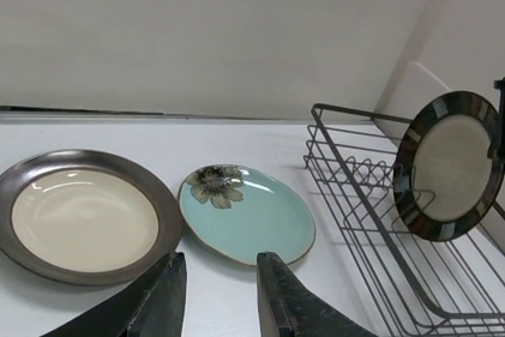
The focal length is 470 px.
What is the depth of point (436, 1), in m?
0.917
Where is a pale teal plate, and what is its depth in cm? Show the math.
Position in the image: (238, 210)
Edge pixels: (182, 187), (312, 245)
Size in pixels = √((312 - 182)² + (245 - 187)²) = 142 px
Physical size ≈ 19.6 cm
Depth = focal length · physical size / size in pixels = 470 · 19.6 / 142 = 64.9 cm
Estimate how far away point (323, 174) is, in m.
0.813
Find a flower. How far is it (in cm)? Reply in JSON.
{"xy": [214, 182], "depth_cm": 68.7}
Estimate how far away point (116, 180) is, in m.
0.620
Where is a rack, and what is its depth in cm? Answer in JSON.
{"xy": [445, 288], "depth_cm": 70.2}
